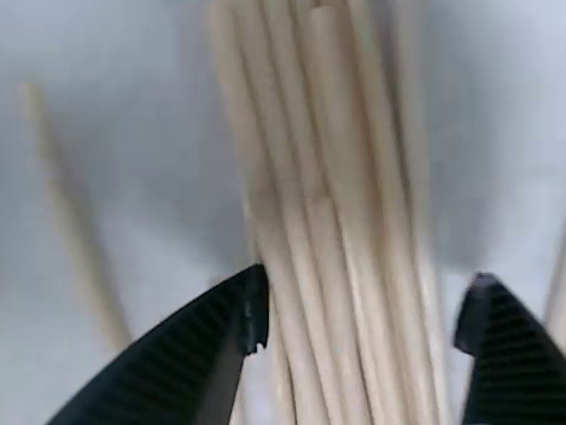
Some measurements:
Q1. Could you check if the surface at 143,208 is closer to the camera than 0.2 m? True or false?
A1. True

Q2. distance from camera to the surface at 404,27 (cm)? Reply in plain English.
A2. The surface at 404,27 sits 11.2 cm from the camera.

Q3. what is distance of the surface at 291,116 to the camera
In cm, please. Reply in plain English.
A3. The surface at 291,116 is at a depth of 11.4 cm.

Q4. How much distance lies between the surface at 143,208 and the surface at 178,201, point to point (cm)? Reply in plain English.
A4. Taking depth into account, the surface at 143,208 and the surface at 178,201 are 0.8 cm apart.

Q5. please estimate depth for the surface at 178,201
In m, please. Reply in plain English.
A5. From the viewpoint of this photo, the surface at 178,201 is 0.123 m away.

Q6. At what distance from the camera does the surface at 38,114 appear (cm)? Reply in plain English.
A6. The surface at 38,114 sits 11.6 cm from the camera.

